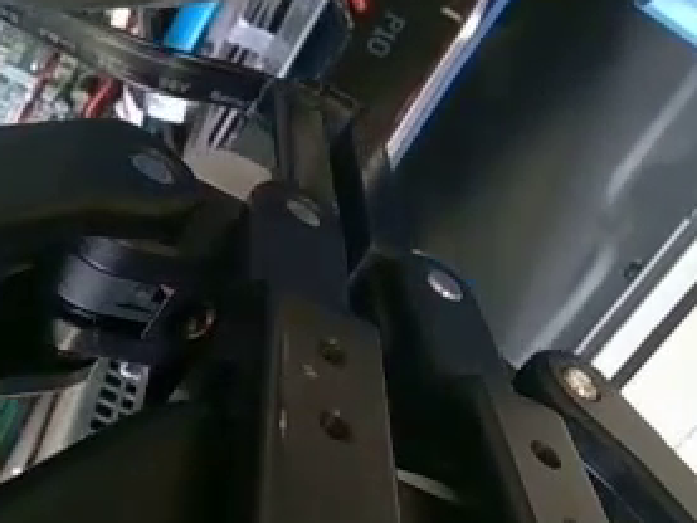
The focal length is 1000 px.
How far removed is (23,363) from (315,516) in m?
0.042

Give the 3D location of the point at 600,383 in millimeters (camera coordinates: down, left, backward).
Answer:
(14, -30, -123)

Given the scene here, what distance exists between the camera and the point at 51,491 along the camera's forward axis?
0.075 m

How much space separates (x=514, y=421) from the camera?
0.100m

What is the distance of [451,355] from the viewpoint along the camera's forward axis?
4.41 inches

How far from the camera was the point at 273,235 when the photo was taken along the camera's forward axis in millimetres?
111

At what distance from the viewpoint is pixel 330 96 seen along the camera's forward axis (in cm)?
15.9

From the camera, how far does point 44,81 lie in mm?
296

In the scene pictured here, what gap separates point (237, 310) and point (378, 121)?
0.227ft

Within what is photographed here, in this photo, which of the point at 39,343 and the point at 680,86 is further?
the point at 680,86

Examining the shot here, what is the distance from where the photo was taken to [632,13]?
8.54 inches

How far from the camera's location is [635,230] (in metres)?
0.182

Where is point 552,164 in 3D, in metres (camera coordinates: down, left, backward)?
(-0.022, -0.044, -0.222)

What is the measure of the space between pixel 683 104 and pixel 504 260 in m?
0.053

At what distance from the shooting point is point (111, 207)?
0.331 feet

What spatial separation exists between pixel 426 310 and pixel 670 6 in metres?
0.064

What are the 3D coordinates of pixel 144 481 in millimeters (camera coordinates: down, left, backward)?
(18, 17, -81)

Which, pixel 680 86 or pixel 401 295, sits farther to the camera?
pixel 680 86

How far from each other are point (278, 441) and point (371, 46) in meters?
0.087
